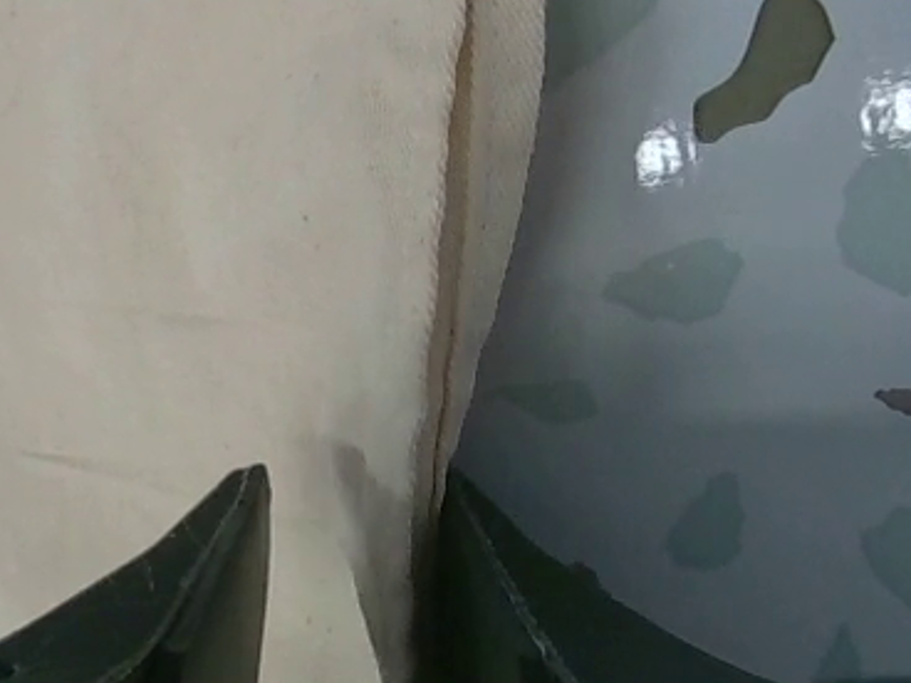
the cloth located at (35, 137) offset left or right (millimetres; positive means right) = -59
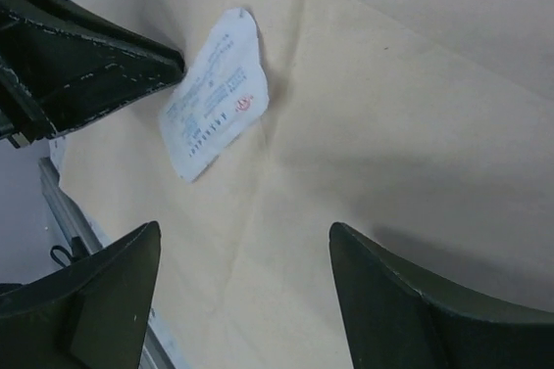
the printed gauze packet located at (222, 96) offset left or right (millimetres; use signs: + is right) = -13
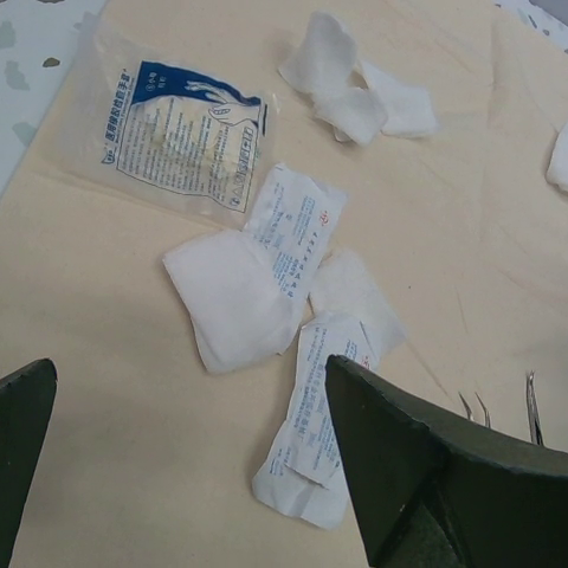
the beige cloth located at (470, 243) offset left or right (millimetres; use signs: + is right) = +196
